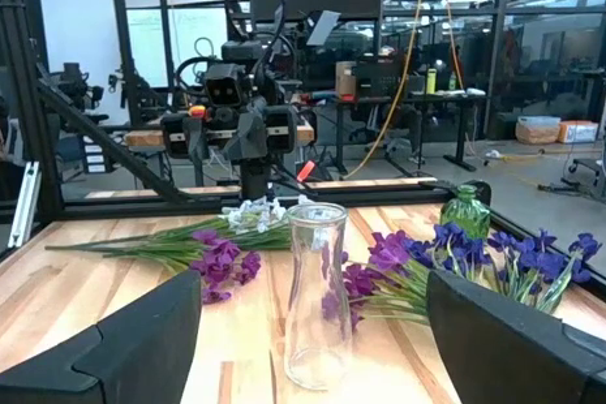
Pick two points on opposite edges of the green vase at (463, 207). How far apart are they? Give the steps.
True size ≈ 5.8 cm
Edge pixels: (449, 201), (489, 220)
Size in the image = sqrt((489 - 449)^2 + (220 - 201)^2) = 44 px
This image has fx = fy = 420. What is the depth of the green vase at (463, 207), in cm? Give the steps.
Distance from the camera = focal length * true size / size in the image = 420 * 5.8 / 44 = 55.4 cm
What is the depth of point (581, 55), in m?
3.883
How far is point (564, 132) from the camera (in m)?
4.033
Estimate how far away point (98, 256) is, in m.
0.598
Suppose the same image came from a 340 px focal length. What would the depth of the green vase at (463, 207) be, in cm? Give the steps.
Distance from the camera = focal length * true size / size in the image = 340 * 5.8 / 44 = 44.8 cm
